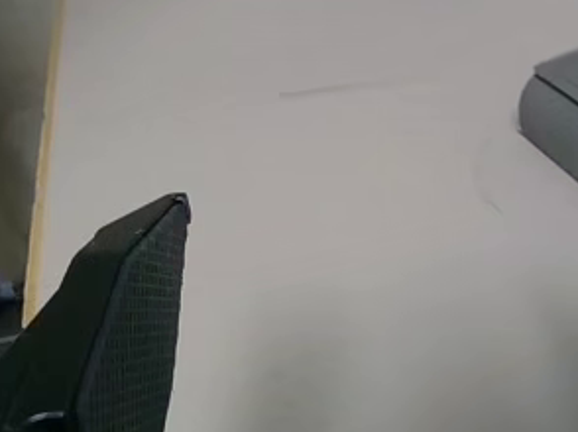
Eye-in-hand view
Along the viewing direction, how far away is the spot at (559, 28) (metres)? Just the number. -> 0.338
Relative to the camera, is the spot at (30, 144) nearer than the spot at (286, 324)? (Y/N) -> N
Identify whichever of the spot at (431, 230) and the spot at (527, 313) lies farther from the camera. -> spot at (431, 230)
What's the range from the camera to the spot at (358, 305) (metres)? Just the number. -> 0.230
